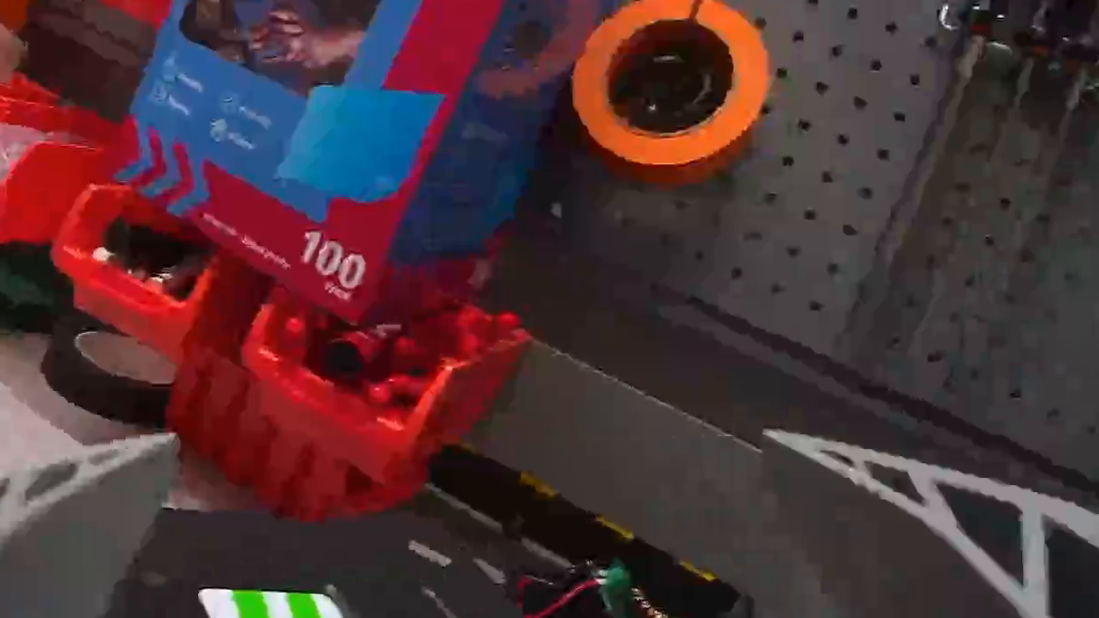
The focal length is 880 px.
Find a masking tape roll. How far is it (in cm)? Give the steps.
Pixel: (668, 82)
Edge pixels: (627, 174), (710, 0)
Span in pixels = sqrt((710 - 627)^2 + (174 - 0)^2) = 193 px
True span: about 12.1 cm
Distance = focal length * true span / span in pixels = 880 * 12.1 / 193 = 55.2 cm
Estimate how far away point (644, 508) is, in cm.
53.0
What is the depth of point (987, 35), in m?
0.499
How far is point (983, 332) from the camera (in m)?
0.502
